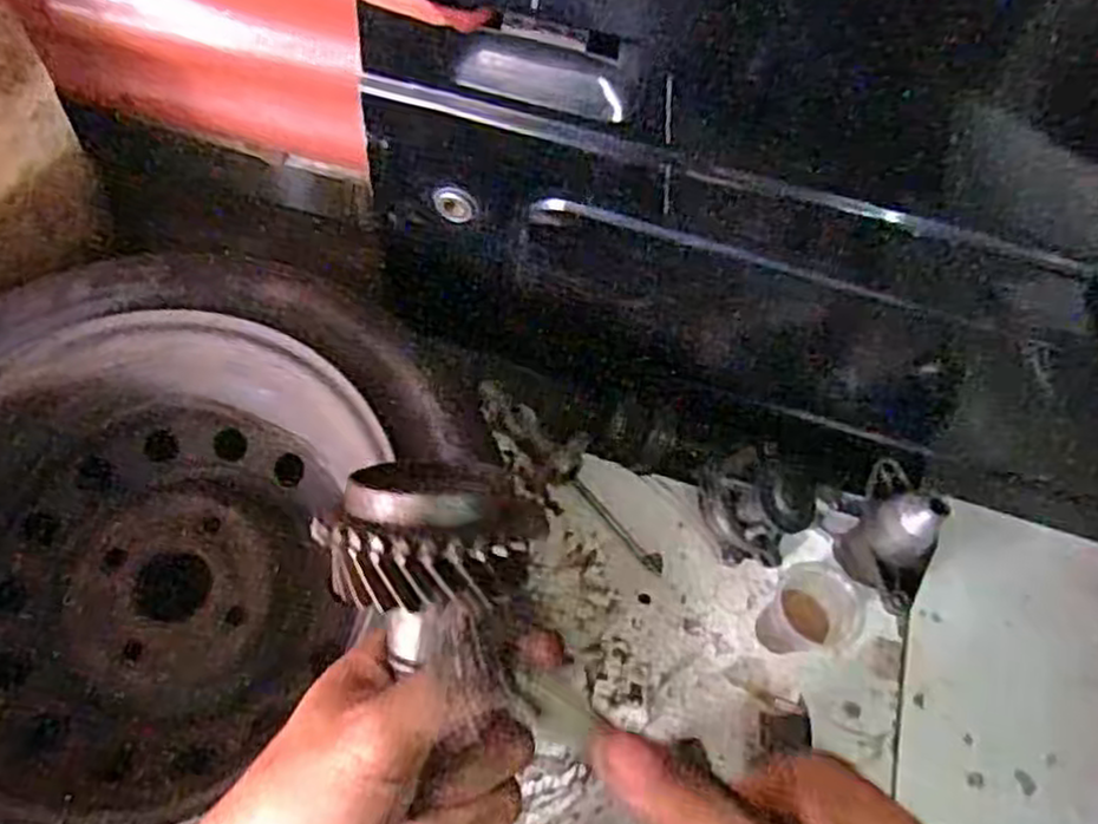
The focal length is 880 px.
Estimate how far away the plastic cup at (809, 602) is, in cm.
75.1
